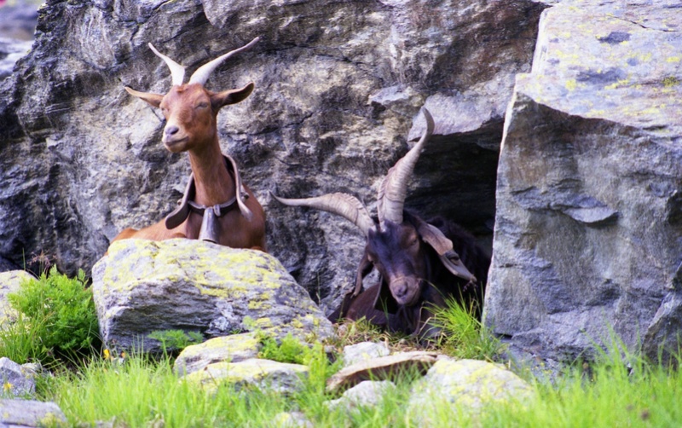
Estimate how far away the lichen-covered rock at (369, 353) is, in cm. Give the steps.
Edges: (342, 357), (387, 345)
True span ≈ 26.2 cm
Span in the image = sqrt((387 - 342)^2 + (357 - 345)^2) = 47 px
Focal length ≈ 1800 px
Distance = focal length * true span / span in the image = 1800 * 26.2 / 47 = 1003.4 cm
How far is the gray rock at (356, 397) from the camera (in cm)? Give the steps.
Edges: (325, 402), (395, 386)
True span ≈ 33.7 cm
Span in the image = sqrt((395 - 325)^2 + (402 - 386)^2) = 72 px
Distance = focal length * true span / span in the image = 1800 * 33.7 / 72 = 842.5 cm
